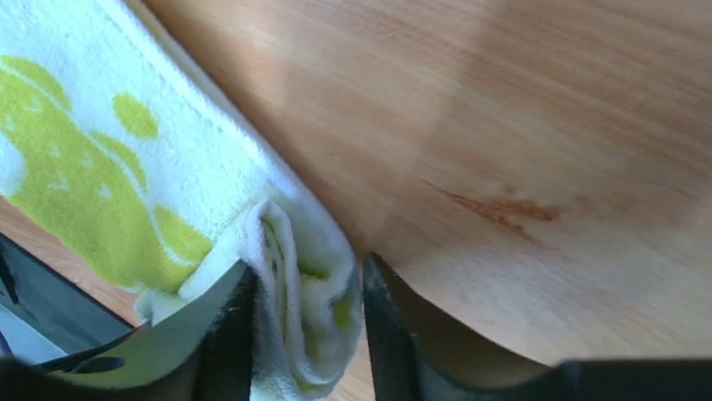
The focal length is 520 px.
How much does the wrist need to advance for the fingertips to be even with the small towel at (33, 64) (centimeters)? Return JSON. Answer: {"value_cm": 4.2}
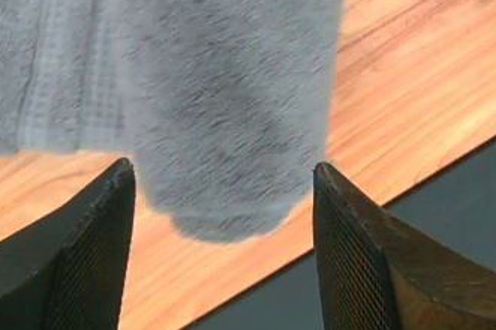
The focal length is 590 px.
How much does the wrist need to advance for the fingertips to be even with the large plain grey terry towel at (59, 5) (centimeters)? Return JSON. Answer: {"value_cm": 8.9}
